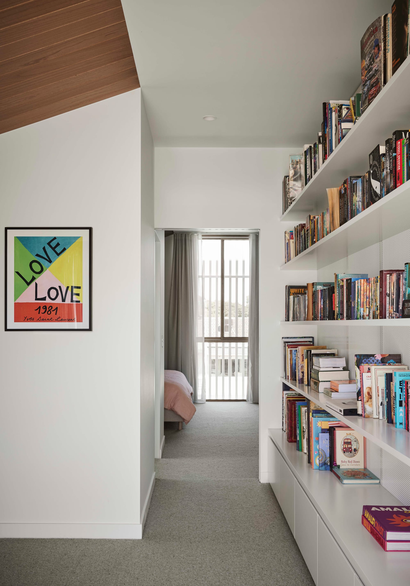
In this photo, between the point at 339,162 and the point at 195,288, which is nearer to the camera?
the point at 339,162

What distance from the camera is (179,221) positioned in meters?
3.44

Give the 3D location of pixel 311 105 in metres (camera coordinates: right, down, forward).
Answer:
(0.70, -1.22, 2.76)

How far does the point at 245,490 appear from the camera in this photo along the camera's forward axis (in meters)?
3.21

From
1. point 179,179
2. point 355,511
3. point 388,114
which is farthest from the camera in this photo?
point 179,179

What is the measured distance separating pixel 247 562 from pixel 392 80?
2.32 meters

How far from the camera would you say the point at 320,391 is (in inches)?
99.6

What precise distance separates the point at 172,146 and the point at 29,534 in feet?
9.48

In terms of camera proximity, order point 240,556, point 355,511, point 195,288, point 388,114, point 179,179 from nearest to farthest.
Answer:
point 388,114 < point 355,511 < point 240,556 < point 179,179 < point 195,288

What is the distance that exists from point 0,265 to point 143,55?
145 cm

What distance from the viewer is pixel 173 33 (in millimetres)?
2014

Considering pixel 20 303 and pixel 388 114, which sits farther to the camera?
pixel 20 303

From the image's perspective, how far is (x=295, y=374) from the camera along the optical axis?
3.14 metres

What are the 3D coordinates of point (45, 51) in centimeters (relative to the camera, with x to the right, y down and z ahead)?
(-75, -114, 200)

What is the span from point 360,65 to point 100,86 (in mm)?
1442

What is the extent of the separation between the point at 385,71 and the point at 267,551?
2395 millimetres

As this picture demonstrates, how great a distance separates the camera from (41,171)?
2590 millimetres

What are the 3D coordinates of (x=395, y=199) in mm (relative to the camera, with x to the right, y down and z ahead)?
(630, -310, 1405)

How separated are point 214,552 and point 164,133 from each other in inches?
110

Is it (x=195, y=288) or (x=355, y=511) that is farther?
(x=195, y=288)

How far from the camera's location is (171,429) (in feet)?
16.3

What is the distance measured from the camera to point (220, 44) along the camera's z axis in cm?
210

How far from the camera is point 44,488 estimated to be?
8.28 ft
